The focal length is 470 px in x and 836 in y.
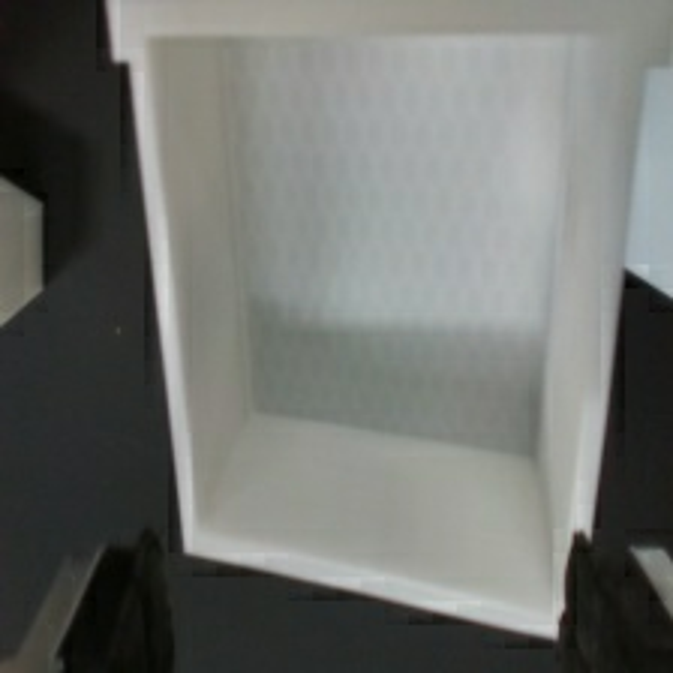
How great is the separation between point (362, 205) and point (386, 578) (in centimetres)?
6.3

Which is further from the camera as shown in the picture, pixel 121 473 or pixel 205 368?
pixel 121 473

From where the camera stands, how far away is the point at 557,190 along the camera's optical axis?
0.135 meters

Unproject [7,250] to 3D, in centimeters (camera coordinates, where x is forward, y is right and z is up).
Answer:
(16.4, -11.5, 1.6)

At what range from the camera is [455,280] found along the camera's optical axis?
0.146 m

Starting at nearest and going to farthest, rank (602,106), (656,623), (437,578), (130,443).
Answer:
(656,623) < (602,106) < (437,578) < (130,443)

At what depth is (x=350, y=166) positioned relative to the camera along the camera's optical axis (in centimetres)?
14.5

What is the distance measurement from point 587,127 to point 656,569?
6.3 centimetres

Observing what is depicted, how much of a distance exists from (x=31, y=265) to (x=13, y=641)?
12.9 centimetres

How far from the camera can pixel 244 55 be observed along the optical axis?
5.67 inches

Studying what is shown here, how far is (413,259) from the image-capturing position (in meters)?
0.148

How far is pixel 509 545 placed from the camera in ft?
0.441

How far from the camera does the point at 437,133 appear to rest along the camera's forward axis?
138mm

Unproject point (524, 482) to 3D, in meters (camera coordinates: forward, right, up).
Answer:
(0.149, 0.057, -0.027)

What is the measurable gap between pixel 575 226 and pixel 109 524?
0.190 m

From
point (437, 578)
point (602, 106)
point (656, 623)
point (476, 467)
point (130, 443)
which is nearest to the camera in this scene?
point (656, 623)

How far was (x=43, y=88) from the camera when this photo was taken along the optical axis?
0.163 metres

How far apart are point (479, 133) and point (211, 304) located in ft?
0.269

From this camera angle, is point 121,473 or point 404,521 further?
point 121,473

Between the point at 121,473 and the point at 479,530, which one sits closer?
the point at 479,530

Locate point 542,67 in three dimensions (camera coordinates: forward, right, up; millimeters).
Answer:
(128, 54, 40)

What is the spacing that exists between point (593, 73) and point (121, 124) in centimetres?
14.1

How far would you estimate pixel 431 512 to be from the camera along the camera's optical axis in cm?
14.2
